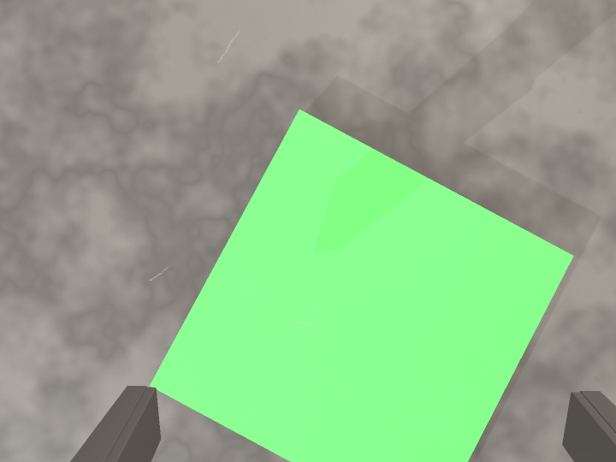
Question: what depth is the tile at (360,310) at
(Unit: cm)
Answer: 14 centimeters

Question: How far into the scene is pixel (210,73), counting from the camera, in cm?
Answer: 15 centimeters

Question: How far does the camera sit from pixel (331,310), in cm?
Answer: 14 centimeters

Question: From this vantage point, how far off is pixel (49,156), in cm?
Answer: 15 centimeters

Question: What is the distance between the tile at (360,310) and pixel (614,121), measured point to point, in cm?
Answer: 10 centimeters

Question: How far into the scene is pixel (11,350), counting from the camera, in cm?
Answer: 15 centimeters

